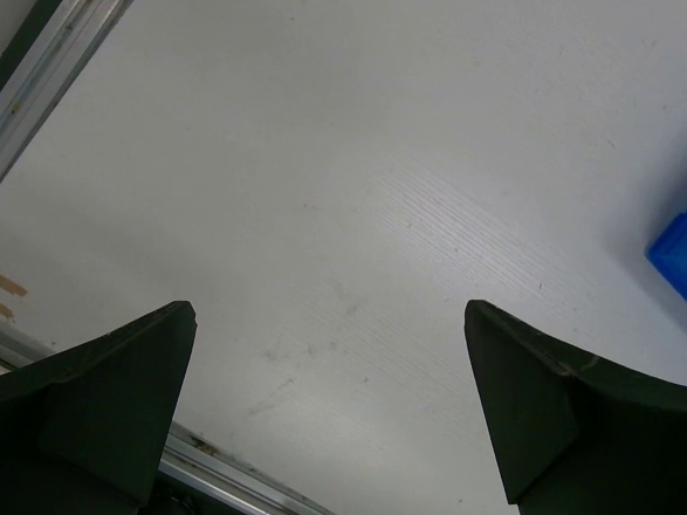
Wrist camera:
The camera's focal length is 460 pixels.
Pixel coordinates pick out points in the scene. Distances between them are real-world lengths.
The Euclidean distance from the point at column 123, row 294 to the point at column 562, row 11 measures 44.6 centimetres.
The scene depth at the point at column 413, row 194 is 39.2 centimetres.
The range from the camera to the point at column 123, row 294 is 36.3 centimetres.
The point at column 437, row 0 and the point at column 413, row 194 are 16.5 centimetres apart.
